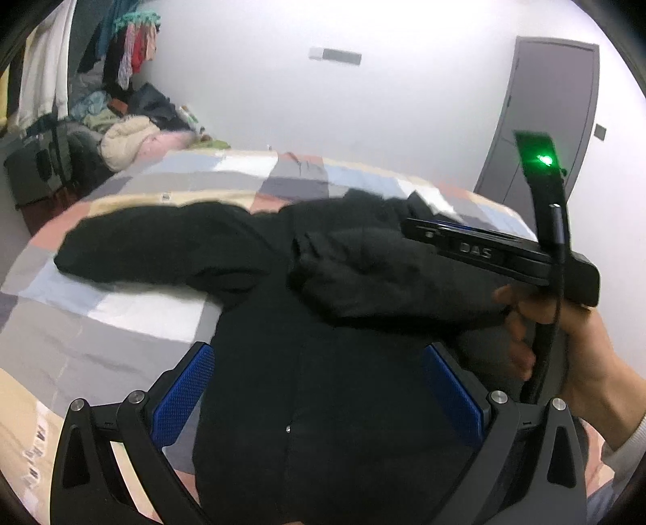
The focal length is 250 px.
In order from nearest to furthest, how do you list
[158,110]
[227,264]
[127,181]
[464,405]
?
[464,405]
[227,264]
[127,181]
[158,110]

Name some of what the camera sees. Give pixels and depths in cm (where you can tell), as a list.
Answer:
- patchwork bed cover (100, 307)
- grey door (545, 121)
- large black zip jacket (323, 395): 21.9 cm

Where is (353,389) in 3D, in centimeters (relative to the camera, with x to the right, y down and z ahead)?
(3.5, 11.7, 22.5)

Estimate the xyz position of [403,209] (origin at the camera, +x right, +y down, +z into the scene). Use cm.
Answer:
(19.9, -14.2, 53.8)

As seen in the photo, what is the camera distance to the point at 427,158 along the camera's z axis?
5.555 ft

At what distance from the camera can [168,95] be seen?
1.27 metres

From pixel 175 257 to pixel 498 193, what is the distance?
213.0cm

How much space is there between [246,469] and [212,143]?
5.858 feet

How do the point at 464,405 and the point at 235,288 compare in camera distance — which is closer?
the point at 464,405

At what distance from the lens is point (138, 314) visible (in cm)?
27.8

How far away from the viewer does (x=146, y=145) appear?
1.15 metres

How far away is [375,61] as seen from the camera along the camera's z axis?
1.22 meters

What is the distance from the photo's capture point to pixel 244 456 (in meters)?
0.16

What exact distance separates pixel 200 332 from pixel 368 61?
185.2cm

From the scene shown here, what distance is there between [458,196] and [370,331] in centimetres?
83.9

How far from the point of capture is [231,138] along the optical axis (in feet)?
5.23

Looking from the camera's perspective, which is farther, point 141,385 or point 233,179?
point 233,179

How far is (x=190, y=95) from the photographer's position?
1312mm
